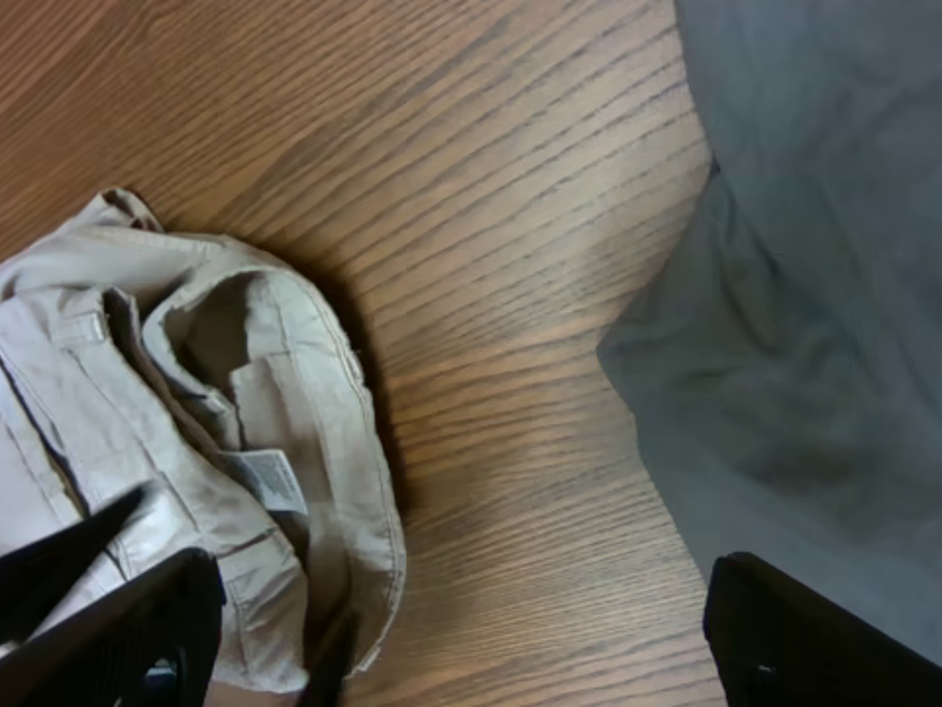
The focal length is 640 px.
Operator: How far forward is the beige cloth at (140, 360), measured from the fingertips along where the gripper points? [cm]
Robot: 18.1 centimetres
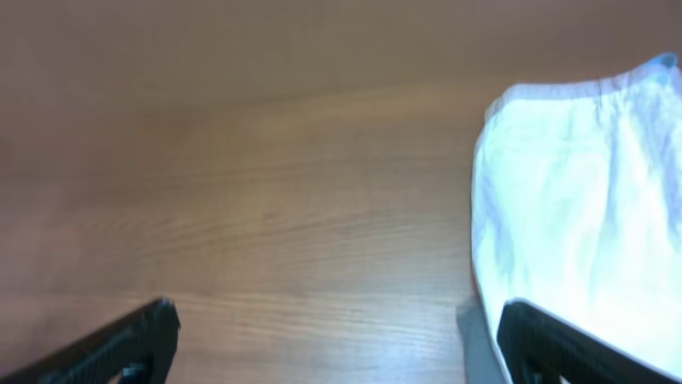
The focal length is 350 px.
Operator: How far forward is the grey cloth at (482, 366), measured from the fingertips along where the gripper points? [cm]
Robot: 17.7 centimetres
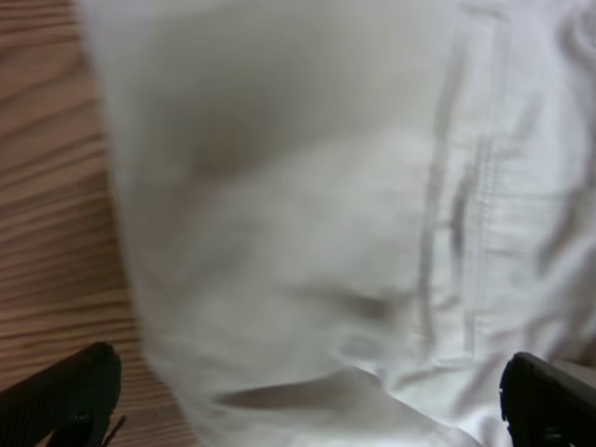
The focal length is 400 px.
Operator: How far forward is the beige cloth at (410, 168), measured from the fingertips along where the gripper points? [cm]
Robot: 13.7 centimetres
